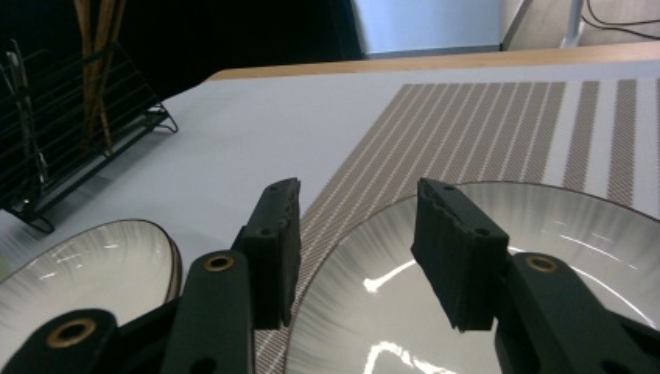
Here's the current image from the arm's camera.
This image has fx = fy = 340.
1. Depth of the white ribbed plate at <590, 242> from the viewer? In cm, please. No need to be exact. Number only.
16
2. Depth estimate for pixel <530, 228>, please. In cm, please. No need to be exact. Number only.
18
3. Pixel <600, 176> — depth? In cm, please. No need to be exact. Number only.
21
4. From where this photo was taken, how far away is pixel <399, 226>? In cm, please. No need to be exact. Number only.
20
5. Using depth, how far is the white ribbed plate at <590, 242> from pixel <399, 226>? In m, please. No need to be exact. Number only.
0.09
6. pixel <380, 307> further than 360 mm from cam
no
